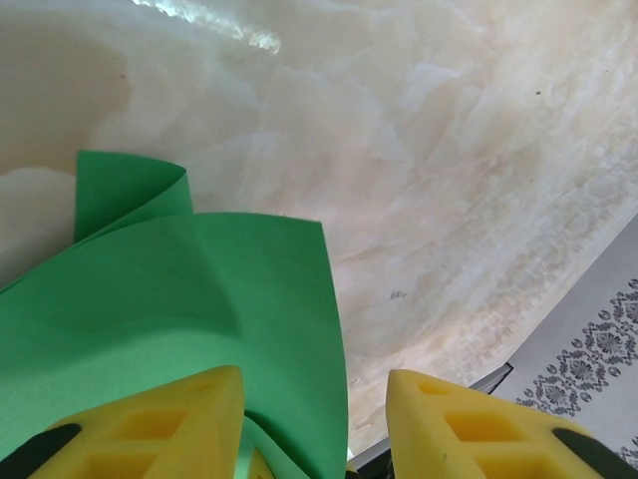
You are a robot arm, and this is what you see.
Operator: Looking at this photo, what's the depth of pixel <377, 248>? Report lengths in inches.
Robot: 5.9 in
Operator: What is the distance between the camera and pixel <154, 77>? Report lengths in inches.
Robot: 2.7 in
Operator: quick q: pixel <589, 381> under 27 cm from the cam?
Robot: no
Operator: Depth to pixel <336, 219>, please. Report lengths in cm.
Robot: 12.3 cm
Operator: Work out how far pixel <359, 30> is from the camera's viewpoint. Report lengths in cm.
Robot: 8.6 cm
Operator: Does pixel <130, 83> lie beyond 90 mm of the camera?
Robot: no
